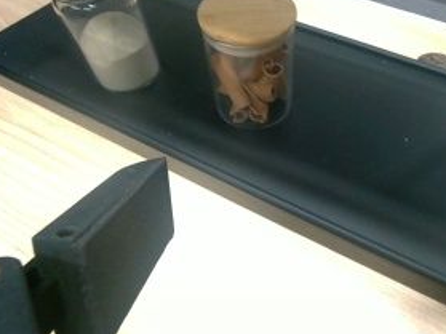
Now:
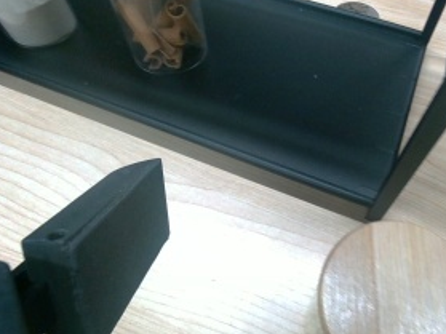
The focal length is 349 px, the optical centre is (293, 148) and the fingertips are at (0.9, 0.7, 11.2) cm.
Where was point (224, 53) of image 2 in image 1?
[308, 107]
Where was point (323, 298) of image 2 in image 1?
out of view
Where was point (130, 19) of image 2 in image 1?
[222, 73]
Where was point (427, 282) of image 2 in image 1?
out of view
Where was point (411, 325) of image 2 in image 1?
out of view
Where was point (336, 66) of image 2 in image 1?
[426, 128]
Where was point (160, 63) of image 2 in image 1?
[245, 116]
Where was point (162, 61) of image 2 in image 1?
[247, 115]
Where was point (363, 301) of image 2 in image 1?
out of view
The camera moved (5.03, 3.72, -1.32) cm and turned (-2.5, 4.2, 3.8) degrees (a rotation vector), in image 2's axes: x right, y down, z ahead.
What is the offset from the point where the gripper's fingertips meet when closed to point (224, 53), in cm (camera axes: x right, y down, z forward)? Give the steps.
Match in image 1: (308, 107)
Lens distortion: small
With the camera's turn undone = (308, 107) rotated by (2.5, -4.2, -3.8) degrees = (279, 91)
Disparity in x = 279 - 224 = 55 px
Pixels from centre = 279 - 293 = -14 px
Depth = (focal length * move right - pixels from centre * move ahead) / disparity = (349 * 5.03 - (-14) * (-1.32)) / 55 = (1755.47 - 18.48) / 55 = 1736.99 / 55 = 31.6 cm
Right of the camera = (x - centre x) * depth / focal length = (224 - 293) * 31.6 / 349 = -6.2 cm
Down from the camera = (y - centre y) * depth / focal length = (53 - 148) * 31.6 / 349 = -8.6 cm
From the fingertips = (right, down, depth) - fingertips = (-6.2, -8.6, 31.6) - (0.9, 0.7, 11.2) = (-7.1, -9.3, 20.4) cm
Between the fingers? no
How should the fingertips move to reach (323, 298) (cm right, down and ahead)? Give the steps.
Match in image 1: out of view, so can't triangulate
Depth ≈ 13.4 cm
Right of the camera = (x - centre x) * depth / focal length = (323 - 293) * 13.4 / 349 = 1.2 cm
Down from the camera = (y - centre y) * depth / focal length = (298 - 148) * 13.4 / 349 = 5.8 cm
From the fingertips = (right, down, depth) - fingertips = (1.2, 5.8, 13.4) - (0.9, 0.7, 11.2) = (0.3, 5.1, 2.2) cm
Between the fingers? no
